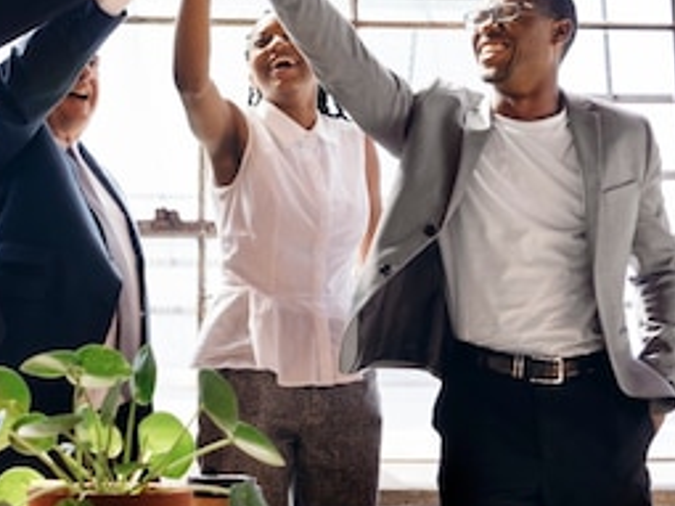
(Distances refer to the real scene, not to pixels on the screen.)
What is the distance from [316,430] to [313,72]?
0.65m

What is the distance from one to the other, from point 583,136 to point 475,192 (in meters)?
0.24

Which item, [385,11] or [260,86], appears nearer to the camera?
[260,86]

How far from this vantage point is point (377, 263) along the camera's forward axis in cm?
224

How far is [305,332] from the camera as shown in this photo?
223 cm

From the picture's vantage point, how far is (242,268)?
2255 mm

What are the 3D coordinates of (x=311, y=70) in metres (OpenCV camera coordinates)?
(-0.05, -0.35, 2.34)

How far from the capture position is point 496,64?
2439mm

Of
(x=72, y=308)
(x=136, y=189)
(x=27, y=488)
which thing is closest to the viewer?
(x=27, y=488)

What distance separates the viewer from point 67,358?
100 centimetres

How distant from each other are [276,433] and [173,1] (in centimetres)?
128

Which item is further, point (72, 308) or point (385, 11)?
point (385, 11)

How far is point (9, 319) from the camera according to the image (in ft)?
6.57

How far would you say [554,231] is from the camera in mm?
2313

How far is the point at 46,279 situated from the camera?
79.8 inches

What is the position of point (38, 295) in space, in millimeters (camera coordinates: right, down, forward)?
(-498, 71, 2017)

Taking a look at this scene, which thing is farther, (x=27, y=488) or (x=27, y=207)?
(x=27, y=207)

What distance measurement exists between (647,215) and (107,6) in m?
1.10

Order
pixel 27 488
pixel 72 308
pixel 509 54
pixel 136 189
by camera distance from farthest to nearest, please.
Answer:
pixel 136 189 → pixel 509 54 → pixel 72 308 → pixel 27 488

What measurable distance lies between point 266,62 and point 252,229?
0.38 meters

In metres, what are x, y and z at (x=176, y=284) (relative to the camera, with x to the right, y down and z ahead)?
(-0.39, 0.08, 2.97)

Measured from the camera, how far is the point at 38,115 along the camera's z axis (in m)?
2.04

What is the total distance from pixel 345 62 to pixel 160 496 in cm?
136
